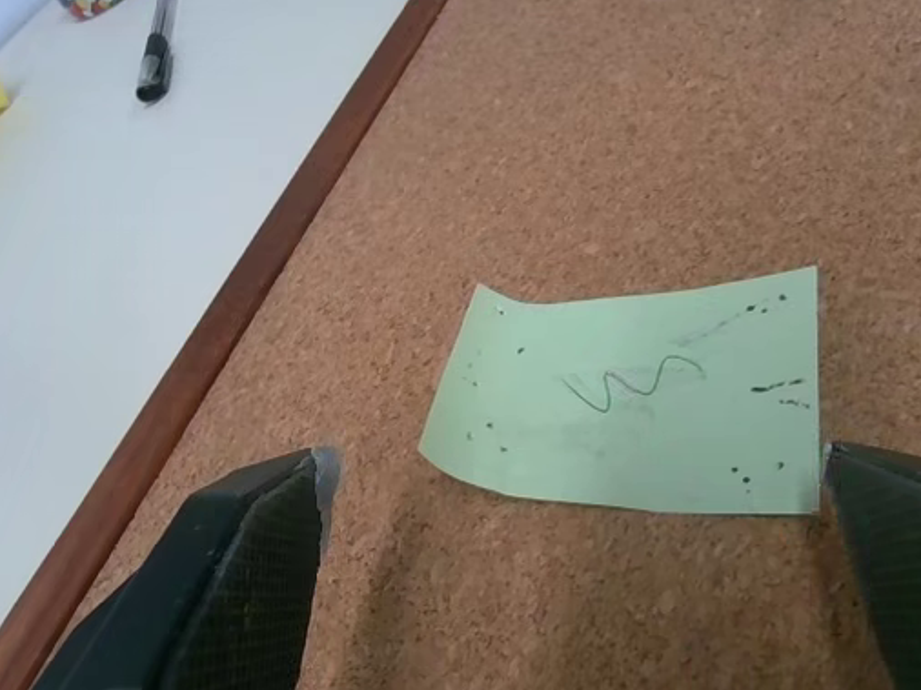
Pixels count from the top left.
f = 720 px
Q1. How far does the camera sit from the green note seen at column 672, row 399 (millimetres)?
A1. 140 mm

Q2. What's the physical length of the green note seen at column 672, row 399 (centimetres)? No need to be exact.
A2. 8 cm

